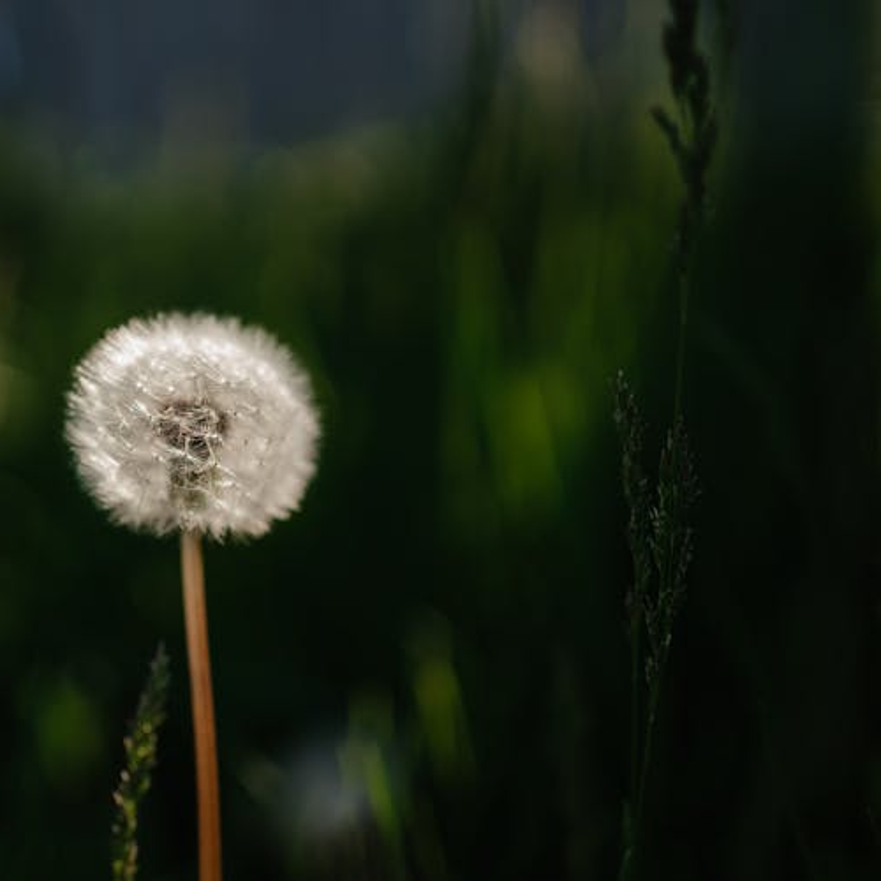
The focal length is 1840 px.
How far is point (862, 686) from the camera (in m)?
0.383
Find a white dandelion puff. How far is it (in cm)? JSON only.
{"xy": [192, 427], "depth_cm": 32.6}
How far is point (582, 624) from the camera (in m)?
0.420
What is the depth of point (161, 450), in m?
0.318
